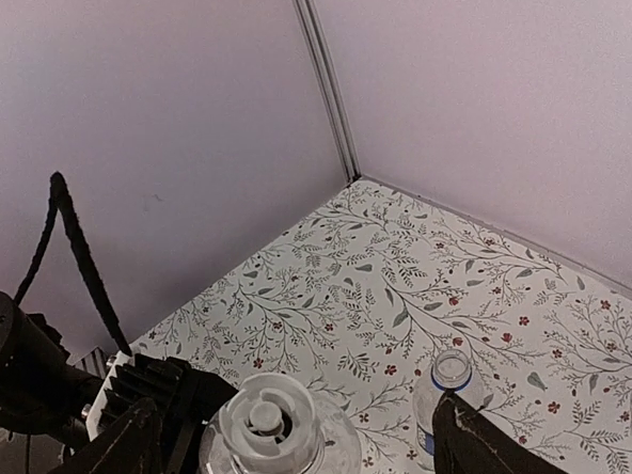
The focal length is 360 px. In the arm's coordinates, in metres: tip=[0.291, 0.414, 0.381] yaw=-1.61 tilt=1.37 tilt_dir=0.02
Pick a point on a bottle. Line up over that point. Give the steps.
Bottle: pixel (451, 372)
Spot straight below the gripper: (308, 430)
Gap right in the picture: about 0.068 m
Gap up in the picture: about 0.076 m
Picture right, in the arm's axes = (cos(yaw), sin(yaw)) = (cos(-1.61), sin(-1.61)) = (-0.039, -0.999)
Picture up, in the arm's axes = (-sin(yaw), cos(yaw)) = (0.999, -0.039)
Move = gap right * picture right + gap up * picture up = 0.068 * (-0.039, -0.999) + 0.076 * (0.999, -0.039) = (0.073, -0.071) m
Target = tip + move = (0.291, 0.414) + (0.073, -0.071) = (0.364, 0.343) m
Distance to move = sqrt(0.073^2 + (-0.071)^2) = 0.102 m
Already lined up (within 0.02 m)? 0.102 >= 0.02, so no
